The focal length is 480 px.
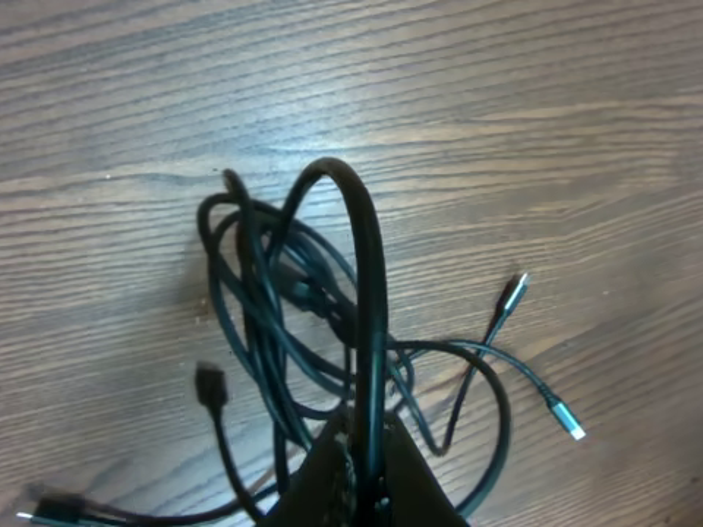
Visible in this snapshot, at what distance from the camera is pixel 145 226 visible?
27.7 centimetres

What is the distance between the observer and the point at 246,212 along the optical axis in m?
0.276

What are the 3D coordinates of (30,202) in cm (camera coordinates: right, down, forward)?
(-17.3, -3.3, 26.3)

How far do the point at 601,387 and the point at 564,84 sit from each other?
22.7 cm

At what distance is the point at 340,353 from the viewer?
306 millimetres

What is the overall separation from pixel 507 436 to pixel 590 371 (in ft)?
0.270

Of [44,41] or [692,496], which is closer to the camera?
[44,41]

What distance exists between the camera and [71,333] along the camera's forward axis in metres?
0.271

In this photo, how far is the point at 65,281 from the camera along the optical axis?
26.9 centimetres

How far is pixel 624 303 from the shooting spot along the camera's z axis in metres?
0.353

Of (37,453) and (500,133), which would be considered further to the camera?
(500,133)

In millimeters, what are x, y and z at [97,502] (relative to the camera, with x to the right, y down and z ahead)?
(-146, 138, 278)

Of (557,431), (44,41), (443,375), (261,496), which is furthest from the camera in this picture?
(557,431)

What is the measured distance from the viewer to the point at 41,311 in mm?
267

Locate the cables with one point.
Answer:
[375,293]

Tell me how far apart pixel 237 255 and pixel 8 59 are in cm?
15.7

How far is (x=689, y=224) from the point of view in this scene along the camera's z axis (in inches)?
14.32

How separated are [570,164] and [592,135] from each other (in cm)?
2.9
